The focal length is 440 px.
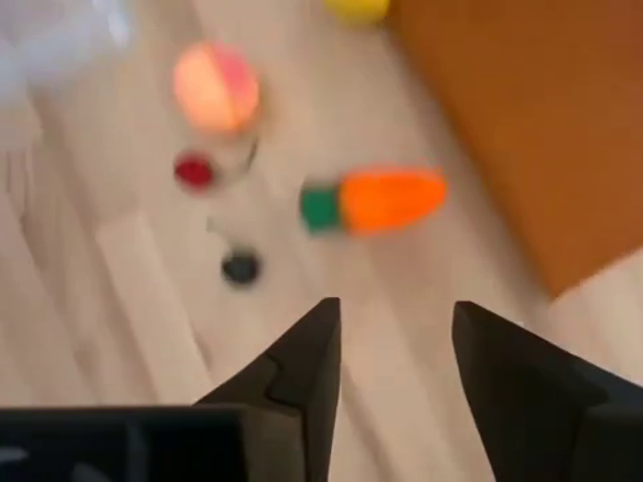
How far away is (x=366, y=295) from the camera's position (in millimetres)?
304

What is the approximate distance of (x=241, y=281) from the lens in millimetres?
299

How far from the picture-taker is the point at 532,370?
0.068 metres

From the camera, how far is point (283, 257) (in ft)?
1.020

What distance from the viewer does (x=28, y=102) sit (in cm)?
33.2

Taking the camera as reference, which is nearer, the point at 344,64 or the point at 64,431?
the point at 64,431

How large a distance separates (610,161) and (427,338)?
17.0 cm

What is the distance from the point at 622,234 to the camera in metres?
0.275

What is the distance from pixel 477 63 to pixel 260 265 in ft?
0.662

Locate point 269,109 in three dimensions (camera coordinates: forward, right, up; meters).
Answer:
(0.309, -0.035, 0.092)

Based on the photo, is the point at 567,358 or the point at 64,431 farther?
the point at 567,358

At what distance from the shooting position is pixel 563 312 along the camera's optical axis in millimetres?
288

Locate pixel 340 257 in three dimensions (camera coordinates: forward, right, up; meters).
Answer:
(0.306, 0.014, -0.012)

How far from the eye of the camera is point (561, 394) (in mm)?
61

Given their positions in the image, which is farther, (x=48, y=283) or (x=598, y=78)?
(x=48, y=283)

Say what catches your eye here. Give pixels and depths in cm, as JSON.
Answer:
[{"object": "orange carrot", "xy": [379, 201], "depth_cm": 27.0}]

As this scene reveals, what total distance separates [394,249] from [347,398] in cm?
11.2

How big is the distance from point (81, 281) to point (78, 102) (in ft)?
0.429
